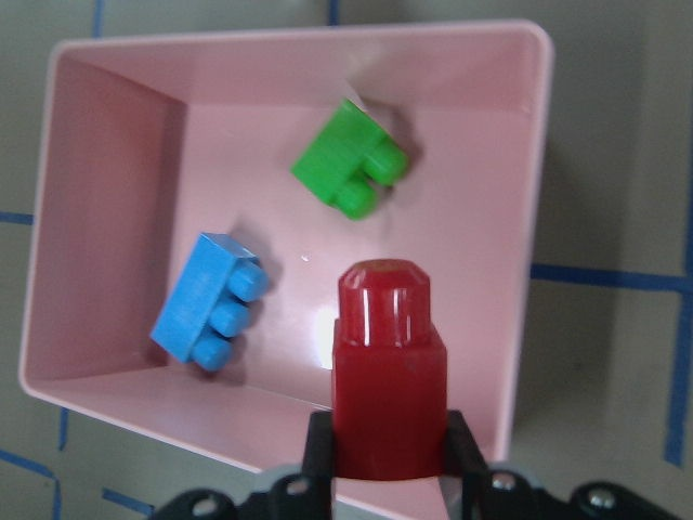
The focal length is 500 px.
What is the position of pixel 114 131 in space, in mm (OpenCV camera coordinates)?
(-182, -100, 391)

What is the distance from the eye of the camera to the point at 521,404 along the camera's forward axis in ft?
1.067

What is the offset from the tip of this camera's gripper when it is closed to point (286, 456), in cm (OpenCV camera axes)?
(-4.8, 5.6, 13.1)

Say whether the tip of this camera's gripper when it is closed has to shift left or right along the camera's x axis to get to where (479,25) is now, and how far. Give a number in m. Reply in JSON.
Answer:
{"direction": "right", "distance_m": 0.050}

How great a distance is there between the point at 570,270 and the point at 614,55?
0.135 m

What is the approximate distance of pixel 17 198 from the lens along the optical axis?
1.656ft

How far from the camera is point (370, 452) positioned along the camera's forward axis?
0.463ft

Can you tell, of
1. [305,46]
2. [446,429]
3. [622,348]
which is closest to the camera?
[446,429]

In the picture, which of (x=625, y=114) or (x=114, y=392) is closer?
(x=625, y=114)

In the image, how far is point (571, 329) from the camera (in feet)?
1.036

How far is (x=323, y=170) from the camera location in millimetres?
342

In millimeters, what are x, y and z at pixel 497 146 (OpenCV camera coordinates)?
(98, -75, 332)

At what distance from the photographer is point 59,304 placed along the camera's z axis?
365 mm

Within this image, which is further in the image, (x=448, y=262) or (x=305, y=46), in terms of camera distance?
(x=448, y=262)

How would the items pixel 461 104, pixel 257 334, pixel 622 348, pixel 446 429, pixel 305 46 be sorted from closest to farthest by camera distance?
pixel 446 429, pixel 305 46, pixel 622 348, pixel 461 104, pixel 257 334

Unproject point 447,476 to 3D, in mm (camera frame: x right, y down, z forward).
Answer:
(27, 59, 138)

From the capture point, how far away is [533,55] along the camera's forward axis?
0.247 m

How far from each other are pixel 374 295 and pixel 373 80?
8.38 inches

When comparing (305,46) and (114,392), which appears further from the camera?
(114,392)

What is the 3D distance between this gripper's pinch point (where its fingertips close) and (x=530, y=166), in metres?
0.144

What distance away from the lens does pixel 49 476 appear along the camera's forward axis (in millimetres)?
479

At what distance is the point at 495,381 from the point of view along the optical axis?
0.328m

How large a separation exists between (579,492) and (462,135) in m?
0.270

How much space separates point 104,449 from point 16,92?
0.365m

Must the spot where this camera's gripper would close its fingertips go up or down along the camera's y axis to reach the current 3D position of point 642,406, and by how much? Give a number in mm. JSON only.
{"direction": "down", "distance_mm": 30}

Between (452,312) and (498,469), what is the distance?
0.225m

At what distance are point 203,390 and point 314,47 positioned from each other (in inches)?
10.13
